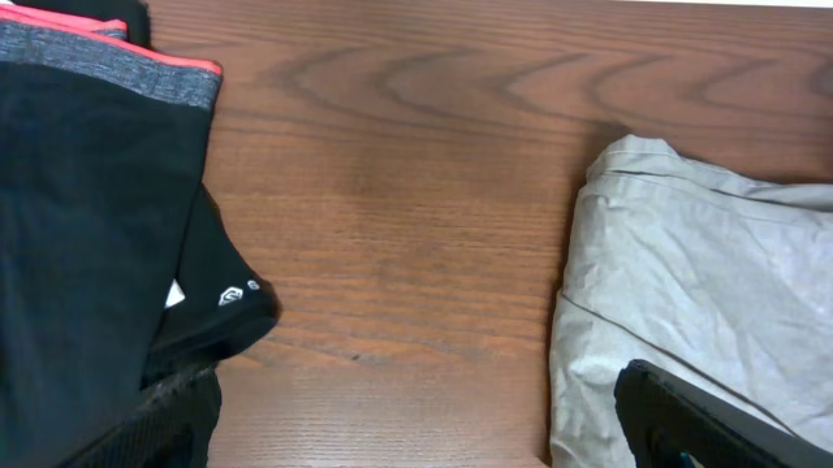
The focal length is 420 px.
Operator: The distance from the gripper fingertips to the grey garment at x=33, y=44 is what in millimetres? A rough figure will do. Say it as you would aloud.
Robot: four hundred forty millimetres
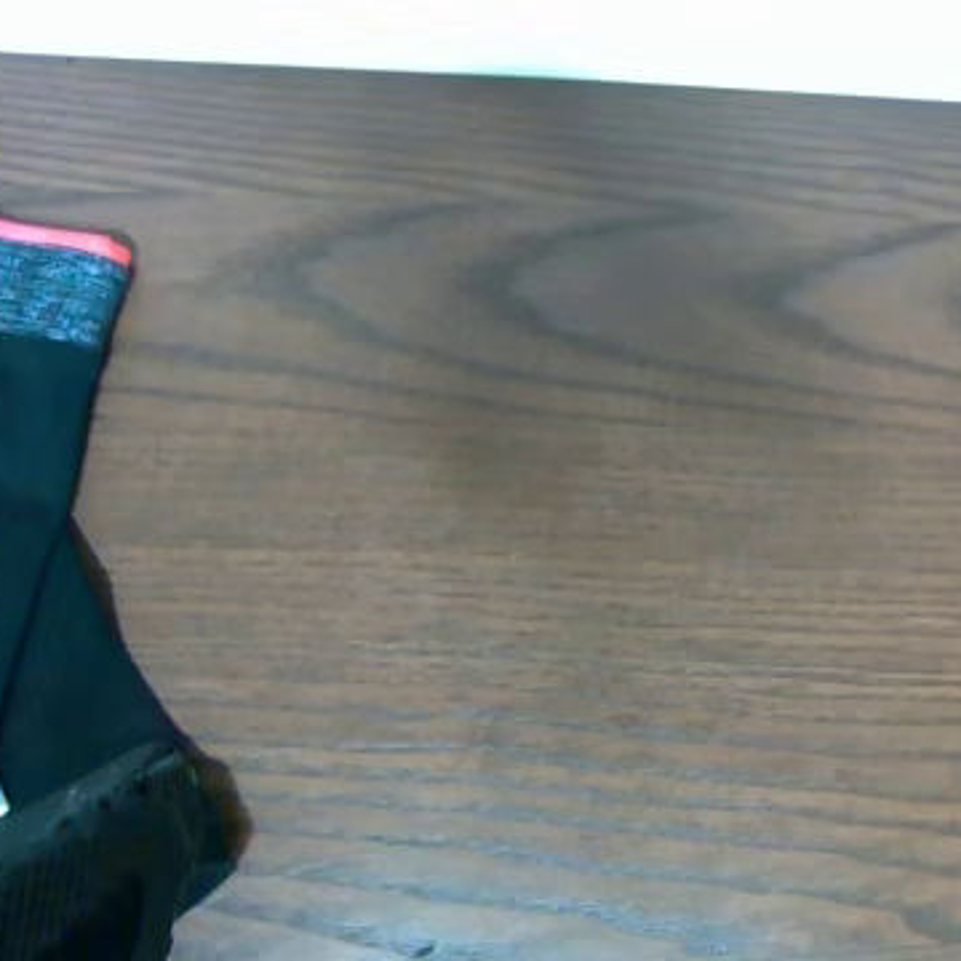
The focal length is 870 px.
Operator: The distance from the gripper fingertips to the grey garment at x=22, y=289 is what in millimetres? A rough figure will do. Say it as you would aloud.
Robot: three hundred twenty-nine millimetres
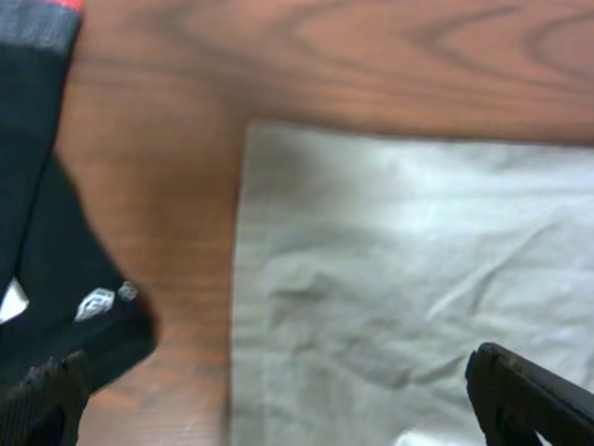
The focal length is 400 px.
Operator: The distance from the gripper fingertips to the grey garment at x=427, y=248 is what in millimetres? A rough figure will do. Say it as you would aloud.
Robot: one hundred ninety-eight millimetres
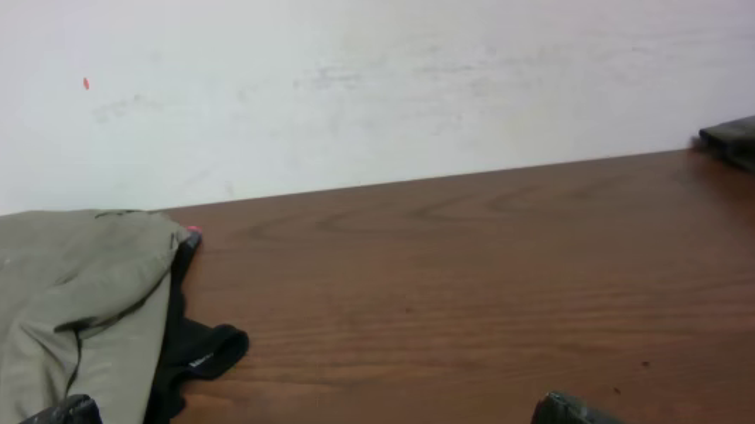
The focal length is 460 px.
Operator: The distance from the gripper fingertips to the grey garment at x=21, y=324 is what in millimetres? A rough figure will do. Say it as you would aloud.
Robot: two hundred eighty-four millimetres
